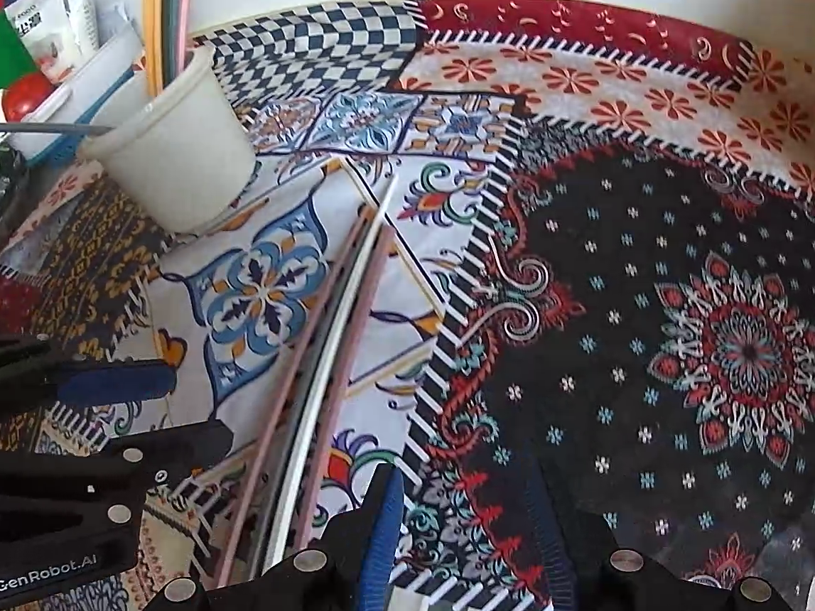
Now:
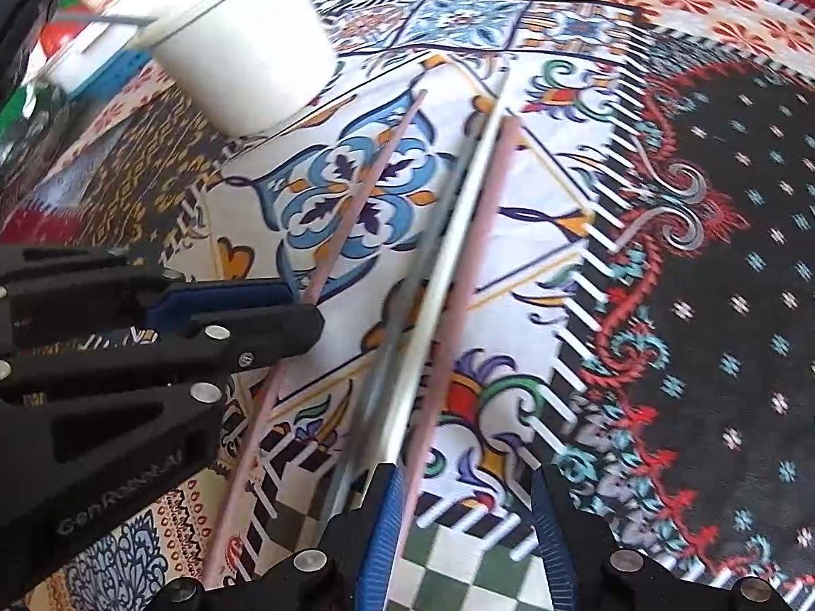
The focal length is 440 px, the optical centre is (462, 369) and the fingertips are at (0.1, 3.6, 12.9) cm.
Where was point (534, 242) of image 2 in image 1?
[395, 341]
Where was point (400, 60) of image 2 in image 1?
[305, 164]
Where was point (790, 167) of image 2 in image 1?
[640, 247]
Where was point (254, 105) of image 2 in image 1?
[185, 208]
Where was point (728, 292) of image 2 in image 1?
[559, 373]
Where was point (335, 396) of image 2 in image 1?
[249, 464]
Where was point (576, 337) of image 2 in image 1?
[424, 419]
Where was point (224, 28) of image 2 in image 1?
[158, 146]
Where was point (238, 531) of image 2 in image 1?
[182, 568]
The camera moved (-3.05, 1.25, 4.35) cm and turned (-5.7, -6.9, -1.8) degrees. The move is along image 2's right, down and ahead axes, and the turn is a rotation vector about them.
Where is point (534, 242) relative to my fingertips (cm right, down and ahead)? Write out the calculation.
Match in image 1: (395, 341)
Lens distortion: small
With the camera's turn undone = (395, 341) rotated by (5.7, 6.9, 1.8) degrees = (450, 296)
Parallax in x = 450 - 534 = -84 px
Pixels from centre = 450 - 462 = -12 px
Depth = (focal length · move right - pixels from centre · move ahead) / parallax = (440 · (-3.05) - (-12) · 4.35) / (-84) = (-1342 - (-52.2)) / (-84) = -1289.8 / (-84) = 15.4 cm
Right of the camera ≈ 2.6 cm
Down from the camera ≈ -4.6 cm
From the fingertips = (right, down, depth) - fingertips = (2.6, -4.6, 15.4) - (0.1, 3.6, 12.9) = (2.5, -8.2, 2.5) cm
Between the fingers? no
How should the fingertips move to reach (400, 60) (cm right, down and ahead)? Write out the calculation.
Match in image 1: (305, 164)
Lens distortion: too large to triangulate
Estimated depth ≈ 19.0 cm
Right of the camera ≈ -3.3 cm
Down from the camera ≈ -16.5 cm
From the fingertips = (right, down, depth) - fingertips = (-3.3, -16.5, 19.0) - (0.1, 3.6, 12.9) = (-3.4, -20.1, 6.1) cm
Between the fingers? no
